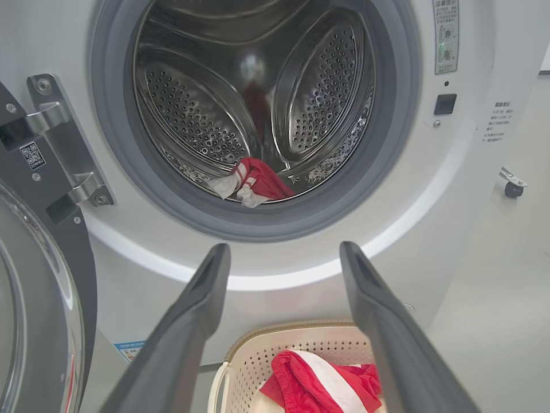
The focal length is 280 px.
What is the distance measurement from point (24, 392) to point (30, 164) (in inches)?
6.46

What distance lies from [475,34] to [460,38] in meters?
0.012

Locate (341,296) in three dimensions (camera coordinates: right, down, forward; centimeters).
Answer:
(10.0, 13.4, 41.5)

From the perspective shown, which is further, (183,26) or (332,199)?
(183,26)

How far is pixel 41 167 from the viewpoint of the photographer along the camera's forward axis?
8.70 inches

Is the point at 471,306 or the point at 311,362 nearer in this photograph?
the point at 311,362

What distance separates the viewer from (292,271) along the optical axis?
0.394 m

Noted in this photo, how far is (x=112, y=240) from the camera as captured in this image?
0.322m

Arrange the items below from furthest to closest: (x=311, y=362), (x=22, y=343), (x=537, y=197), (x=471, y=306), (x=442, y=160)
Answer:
1. (x=537, y=197)
2. (x=471, y=306)
3. (x=311, y=362)
4. (x=442, y=160)
5. (x=22, y=343)

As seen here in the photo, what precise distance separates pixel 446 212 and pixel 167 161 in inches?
13.77

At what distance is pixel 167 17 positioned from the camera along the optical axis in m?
0.473

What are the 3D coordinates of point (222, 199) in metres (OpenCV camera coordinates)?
(-0.072, -0.008, 0.391)

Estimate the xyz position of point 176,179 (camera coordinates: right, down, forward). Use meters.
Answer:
(-0.117, -0.031, 0.337)

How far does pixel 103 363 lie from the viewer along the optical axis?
53.4 centimetres

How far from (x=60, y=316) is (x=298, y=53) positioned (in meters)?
0.488

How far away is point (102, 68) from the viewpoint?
23.0 cm

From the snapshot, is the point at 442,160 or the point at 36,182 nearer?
the point at 36,182

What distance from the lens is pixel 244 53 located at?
49.9cm

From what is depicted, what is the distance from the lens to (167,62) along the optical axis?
0.528 m

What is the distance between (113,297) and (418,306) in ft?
1.515

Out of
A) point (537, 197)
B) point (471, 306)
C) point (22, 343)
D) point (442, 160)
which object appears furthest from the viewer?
point (537, 197)

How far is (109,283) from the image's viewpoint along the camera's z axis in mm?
351

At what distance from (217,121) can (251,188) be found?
0.231 m
